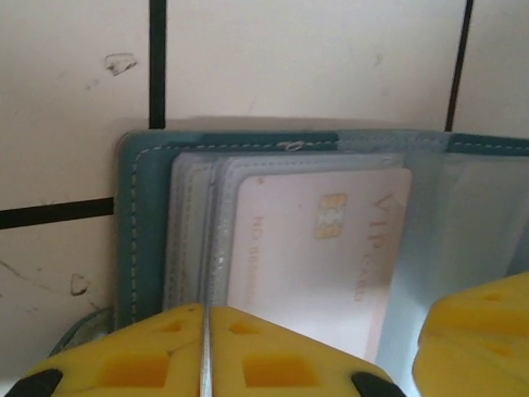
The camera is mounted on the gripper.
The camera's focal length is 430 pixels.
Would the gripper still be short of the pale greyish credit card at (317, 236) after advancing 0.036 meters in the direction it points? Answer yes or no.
No
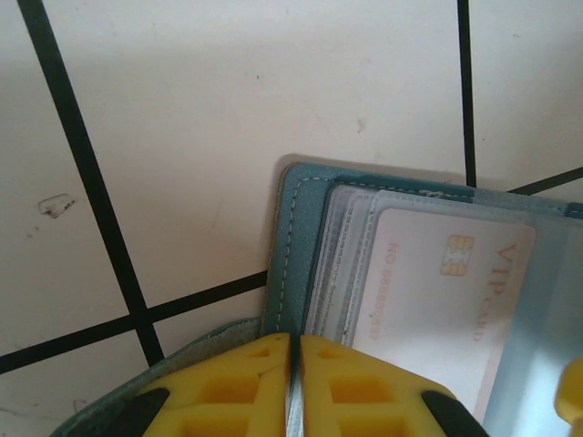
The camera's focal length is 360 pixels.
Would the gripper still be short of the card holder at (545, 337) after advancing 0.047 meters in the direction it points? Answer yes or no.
No
